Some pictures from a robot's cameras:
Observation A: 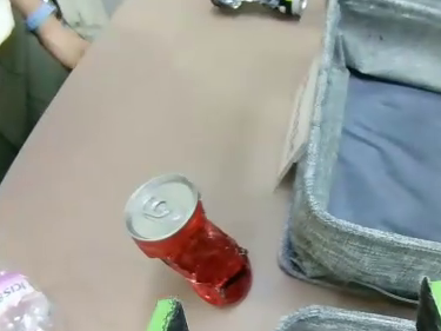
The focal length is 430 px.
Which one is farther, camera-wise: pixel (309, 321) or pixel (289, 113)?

Pixel (289, 113).

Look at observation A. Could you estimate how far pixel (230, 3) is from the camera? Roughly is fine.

About 54 centimeters.

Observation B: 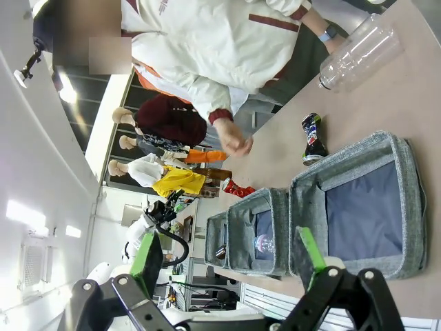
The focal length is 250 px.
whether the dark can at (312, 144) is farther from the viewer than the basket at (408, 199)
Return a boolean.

True

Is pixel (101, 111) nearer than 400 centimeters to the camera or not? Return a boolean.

False

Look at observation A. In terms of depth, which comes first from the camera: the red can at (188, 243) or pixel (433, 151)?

The red can at (188, 243).

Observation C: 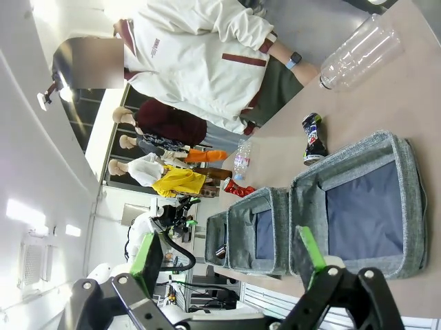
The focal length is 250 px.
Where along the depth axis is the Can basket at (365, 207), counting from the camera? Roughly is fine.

About 41 centimeters.

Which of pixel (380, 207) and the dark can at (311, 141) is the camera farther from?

The dark can at (311, 141).

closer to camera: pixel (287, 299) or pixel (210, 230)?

Pixel (287, 299).

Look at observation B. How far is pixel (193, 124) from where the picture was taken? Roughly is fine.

About 217 centimeters.

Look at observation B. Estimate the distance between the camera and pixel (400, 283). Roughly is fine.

About 30 centimeters.

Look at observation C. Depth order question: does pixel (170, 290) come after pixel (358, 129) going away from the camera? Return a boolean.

True

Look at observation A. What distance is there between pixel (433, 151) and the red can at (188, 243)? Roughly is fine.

About 28 centimeters.

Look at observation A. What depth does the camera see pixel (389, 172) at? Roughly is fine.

About 38 centimeters.

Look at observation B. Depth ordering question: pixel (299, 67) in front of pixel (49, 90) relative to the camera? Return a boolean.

True

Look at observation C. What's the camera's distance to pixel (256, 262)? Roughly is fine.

About 78 centimeters.

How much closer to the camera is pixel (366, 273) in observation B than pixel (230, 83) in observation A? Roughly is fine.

39 centimeters.

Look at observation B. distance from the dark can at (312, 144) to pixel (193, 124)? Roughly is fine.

About 170 centimeters.

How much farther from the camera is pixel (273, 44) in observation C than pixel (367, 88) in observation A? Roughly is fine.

25 centimeters.

